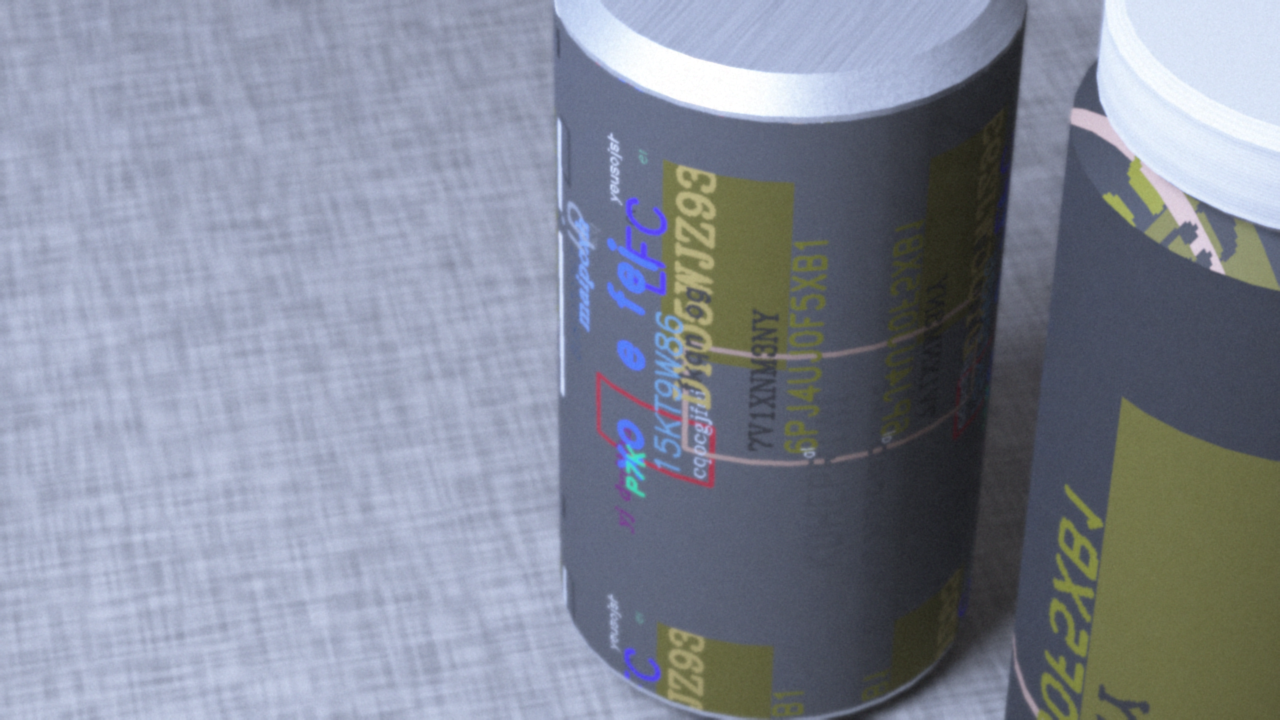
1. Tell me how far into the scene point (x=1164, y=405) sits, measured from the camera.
413 millimetres
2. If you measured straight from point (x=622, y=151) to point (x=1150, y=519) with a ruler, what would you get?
87 millimetres
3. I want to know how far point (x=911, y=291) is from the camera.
452 millimetres
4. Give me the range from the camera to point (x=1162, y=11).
403 millimetres
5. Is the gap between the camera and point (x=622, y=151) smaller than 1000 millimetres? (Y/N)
Y
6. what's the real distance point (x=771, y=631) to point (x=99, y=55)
227 millimetres
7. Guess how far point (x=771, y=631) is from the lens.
487 millimetres
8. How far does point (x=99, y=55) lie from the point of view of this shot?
646 millimetres
